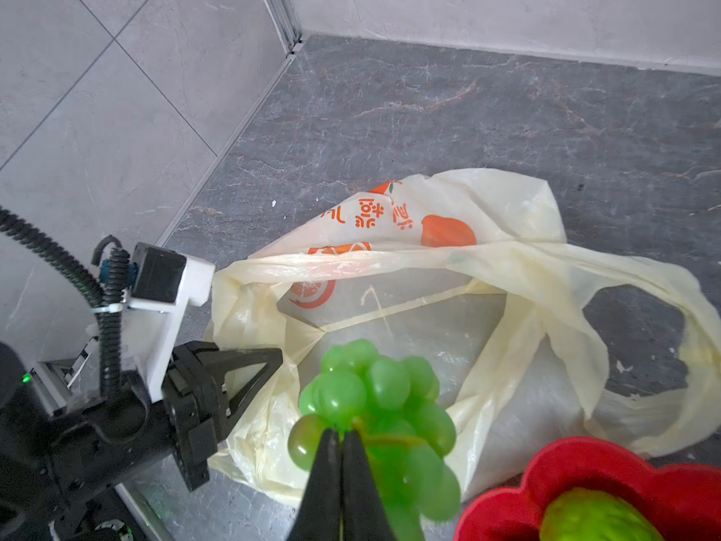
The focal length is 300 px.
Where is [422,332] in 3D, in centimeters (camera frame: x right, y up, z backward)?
(6.6, -6.4, -33.4)

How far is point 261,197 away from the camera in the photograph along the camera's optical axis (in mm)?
462

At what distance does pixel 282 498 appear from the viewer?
24.3cm

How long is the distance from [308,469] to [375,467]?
0.080 ft

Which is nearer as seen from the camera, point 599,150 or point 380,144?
point 599,150

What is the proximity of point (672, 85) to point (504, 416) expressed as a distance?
1.301ft

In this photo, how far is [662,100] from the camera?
1.184 ft

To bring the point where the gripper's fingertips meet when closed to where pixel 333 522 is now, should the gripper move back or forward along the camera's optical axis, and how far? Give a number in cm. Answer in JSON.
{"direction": "back", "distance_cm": 3.4}

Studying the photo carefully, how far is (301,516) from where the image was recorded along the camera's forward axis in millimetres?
61

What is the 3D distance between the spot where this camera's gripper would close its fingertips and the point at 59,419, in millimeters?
181

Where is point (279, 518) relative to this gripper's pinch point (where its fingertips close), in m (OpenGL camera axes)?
(-0.076, -0.183, -0.207)

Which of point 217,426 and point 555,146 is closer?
point 217,426

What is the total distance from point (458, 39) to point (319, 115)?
0.24 m

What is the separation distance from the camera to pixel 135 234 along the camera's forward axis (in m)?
0.52

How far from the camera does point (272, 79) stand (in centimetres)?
58.2

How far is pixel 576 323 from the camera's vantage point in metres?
0.23

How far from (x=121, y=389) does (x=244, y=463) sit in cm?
12.0

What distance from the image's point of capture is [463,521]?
228 mm

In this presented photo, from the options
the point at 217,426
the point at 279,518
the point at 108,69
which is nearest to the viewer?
the point at 217,426

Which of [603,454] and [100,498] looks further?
[100,498]

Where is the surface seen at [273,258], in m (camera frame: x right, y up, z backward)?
(-0.081, 0.011, -0.273)

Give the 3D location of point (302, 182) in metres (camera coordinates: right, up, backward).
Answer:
(-0.090, 0.124, -0.451)

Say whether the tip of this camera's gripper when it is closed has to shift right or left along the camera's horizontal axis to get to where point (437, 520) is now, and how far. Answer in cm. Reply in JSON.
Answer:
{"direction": "right", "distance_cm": 3.2}

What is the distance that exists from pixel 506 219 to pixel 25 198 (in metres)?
0.59

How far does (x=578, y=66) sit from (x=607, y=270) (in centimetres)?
33.7

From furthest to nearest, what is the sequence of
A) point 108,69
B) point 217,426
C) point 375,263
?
point 108,69, point 375,263, point 217,426

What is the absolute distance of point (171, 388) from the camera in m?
0.19
